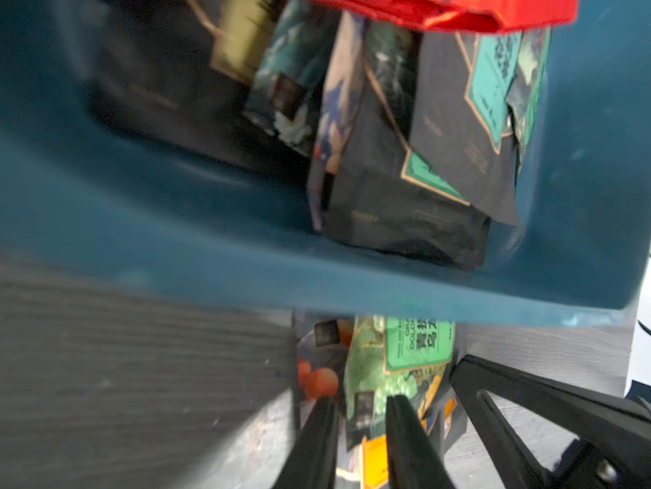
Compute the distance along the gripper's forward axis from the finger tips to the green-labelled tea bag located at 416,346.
About 0.028 m
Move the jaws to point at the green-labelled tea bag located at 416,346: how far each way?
Right by 0.026 m / up by 0.002 m
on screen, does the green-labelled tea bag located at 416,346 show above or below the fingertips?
Above
